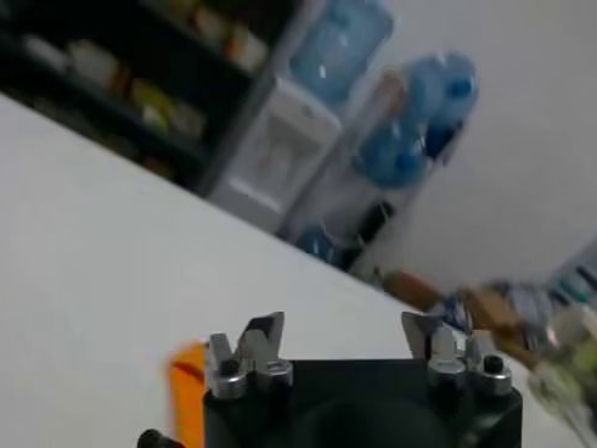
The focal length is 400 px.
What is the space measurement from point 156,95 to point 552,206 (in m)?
2.117

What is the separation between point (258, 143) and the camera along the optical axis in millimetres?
1548

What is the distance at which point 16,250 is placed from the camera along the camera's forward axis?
1.087ft

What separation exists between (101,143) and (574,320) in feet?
5.716

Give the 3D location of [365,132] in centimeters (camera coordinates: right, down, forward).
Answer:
(26.9, -36.4, 157.7)

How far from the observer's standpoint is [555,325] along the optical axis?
0.706m

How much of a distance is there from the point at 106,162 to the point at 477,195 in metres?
2.018

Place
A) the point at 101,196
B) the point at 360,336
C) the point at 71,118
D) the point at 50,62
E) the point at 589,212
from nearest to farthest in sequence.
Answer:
1. the point at 101,196
2. the point at 360,336
3. the point at 50,62
4. the point at 71,118
5. the point at 589,212

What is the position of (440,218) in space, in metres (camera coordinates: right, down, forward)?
(0.796, -0.031, 2.172)

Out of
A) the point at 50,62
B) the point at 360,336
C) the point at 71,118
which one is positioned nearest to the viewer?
the point at 360,336

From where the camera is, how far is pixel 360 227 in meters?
1.863

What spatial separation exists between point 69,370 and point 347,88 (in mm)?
1496

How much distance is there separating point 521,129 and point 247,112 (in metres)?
1.385

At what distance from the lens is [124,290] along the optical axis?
360 millimetres

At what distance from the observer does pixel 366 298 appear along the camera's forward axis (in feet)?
1.997

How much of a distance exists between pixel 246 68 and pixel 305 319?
1.229 meters

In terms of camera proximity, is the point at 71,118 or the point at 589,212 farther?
the point at 589,212

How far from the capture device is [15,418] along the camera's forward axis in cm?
24.2

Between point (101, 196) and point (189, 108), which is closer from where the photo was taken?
point (101, 196)

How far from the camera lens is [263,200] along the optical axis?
1656 millimetres

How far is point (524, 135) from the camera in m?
1.950

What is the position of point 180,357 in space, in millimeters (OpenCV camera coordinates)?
(-96, 109, 334)

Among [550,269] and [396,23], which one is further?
[550,269]
